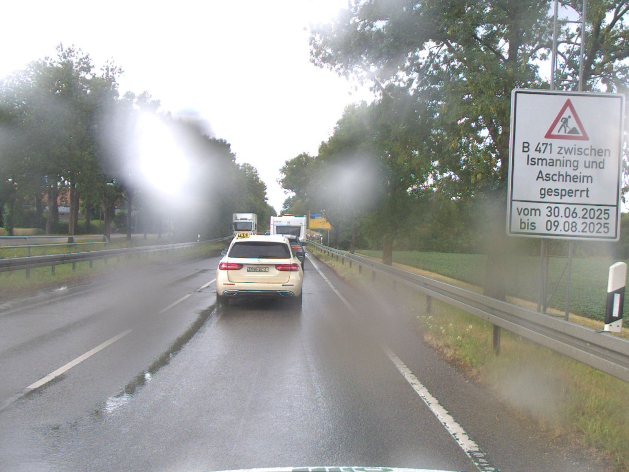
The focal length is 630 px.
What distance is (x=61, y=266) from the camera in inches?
937

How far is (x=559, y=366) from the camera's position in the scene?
7614 millimetres

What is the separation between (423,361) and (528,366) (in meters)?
1.28

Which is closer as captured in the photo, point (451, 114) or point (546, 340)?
point (546, 340)

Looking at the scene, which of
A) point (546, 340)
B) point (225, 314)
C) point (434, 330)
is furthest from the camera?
point (225, 314)

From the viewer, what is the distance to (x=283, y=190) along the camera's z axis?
76.2 m

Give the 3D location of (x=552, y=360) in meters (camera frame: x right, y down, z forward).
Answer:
(2.90, 1.45, 7.75)

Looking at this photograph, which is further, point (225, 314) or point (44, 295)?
point (44, 295)

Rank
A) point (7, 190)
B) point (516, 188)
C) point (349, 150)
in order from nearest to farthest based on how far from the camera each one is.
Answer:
1. point (516, 188)
2. point (349, 150)
3. point (7, 190)

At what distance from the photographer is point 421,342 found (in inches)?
362

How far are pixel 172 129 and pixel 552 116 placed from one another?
4791 cm

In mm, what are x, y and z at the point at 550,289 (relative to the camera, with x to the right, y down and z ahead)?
(12311, 2658, 33215)

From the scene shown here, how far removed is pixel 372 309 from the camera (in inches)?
511

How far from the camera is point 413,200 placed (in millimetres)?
33264

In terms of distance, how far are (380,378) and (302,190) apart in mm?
65986

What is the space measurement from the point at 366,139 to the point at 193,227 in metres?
36.2

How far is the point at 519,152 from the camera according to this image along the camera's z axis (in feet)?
36.8

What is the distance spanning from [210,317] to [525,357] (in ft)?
21.2

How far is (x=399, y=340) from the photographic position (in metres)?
9.30

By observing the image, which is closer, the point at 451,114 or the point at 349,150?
the point at 451,114

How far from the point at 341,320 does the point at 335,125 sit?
84.6ft

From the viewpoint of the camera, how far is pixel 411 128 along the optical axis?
18.8 metres

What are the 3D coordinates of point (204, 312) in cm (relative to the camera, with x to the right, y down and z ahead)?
(-216, 144, 1246)
